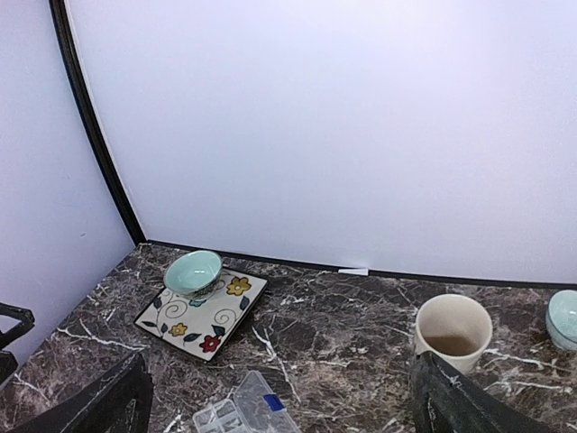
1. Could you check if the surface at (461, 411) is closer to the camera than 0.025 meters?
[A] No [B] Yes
A
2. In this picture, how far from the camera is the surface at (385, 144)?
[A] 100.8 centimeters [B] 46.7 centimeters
B
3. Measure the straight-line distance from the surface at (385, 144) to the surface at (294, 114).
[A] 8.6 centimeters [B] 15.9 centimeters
B
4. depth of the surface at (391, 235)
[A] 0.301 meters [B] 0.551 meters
B
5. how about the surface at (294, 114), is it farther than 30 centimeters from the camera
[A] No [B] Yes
B
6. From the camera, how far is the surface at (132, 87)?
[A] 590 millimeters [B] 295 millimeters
A
